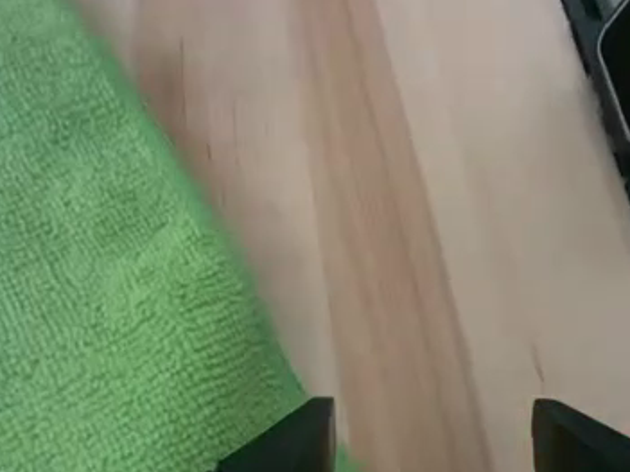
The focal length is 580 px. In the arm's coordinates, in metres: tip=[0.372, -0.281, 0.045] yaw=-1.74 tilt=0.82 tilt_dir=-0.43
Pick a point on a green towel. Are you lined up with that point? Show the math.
Green towel: pixel (43, 361)
Going straight down, the gripper lands at: (391, 454)
Error right in the image ~ -0.078 m
Error up in the image ~ 0.016 m
Image right, in the arm's axes = (cos(yaw), sin(yaw)) = (cos(-1.74), sin(-1.74)) = (-0.168, -0.986)
Image up, in the arm's axes = (-sin(yaw), cos(yaw)) = (0.986, -0.168)
Move = error right * image right + error up * image up = -0.078 * (-0.168, -0.986) + 0.016 * (0.986, -0.168) = (0.029, 0.074) m
Target = tip + move = (0.372, -0.281) + (0.029, 0.074) = (0.401, -0.207) m
Distance to move = sqrt(0.029**2 + 0.074**2) = 0.079 m
Lined up (within 0.02 m)? 0.079 >= 0.02, so no
